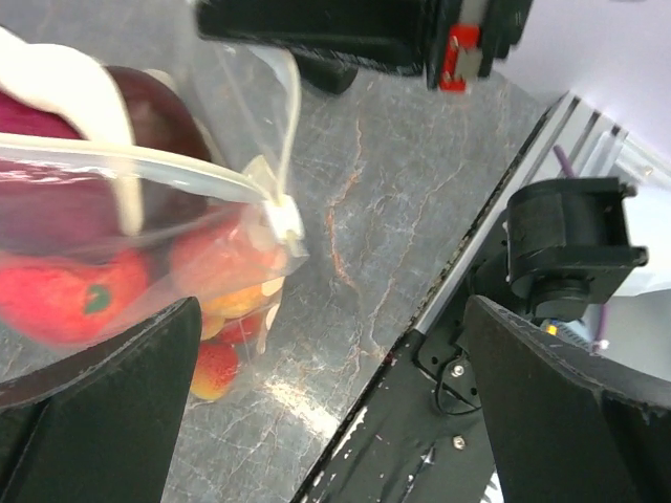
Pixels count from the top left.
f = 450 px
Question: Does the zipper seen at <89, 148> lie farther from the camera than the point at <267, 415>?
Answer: no

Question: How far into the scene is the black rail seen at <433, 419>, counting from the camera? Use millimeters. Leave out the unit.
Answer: 351

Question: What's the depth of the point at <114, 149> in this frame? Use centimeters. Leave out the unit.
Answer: 16.4

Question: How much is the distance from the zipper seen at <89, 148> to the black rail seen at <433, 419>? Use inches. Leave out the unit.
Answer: 11.9

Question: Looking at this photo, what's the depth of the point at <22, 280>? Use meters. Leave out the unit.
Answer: 0.190

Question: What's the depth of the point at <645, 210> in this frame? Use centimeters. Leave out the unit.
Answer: 28.0

